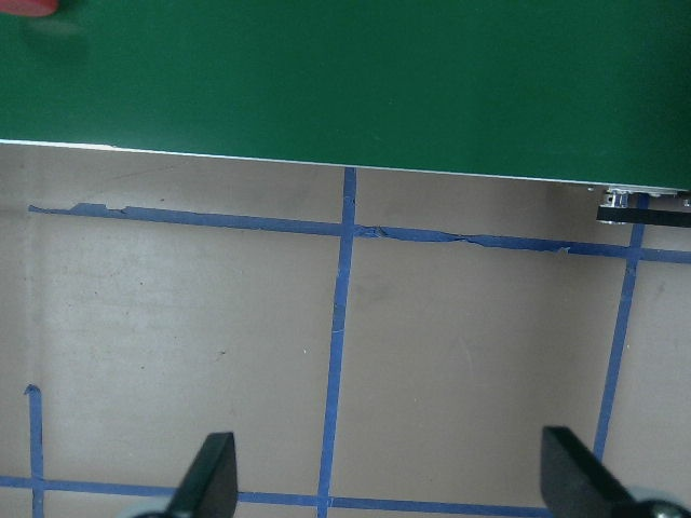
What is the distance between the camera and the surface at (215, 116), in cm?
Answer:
32.0 cm
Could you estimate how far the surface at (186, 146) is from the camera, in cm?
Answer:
32.2 cm
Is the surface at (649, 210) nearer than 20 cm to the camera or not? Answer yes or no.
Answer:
no
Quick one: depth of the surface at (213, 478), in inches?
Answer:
4.8 in
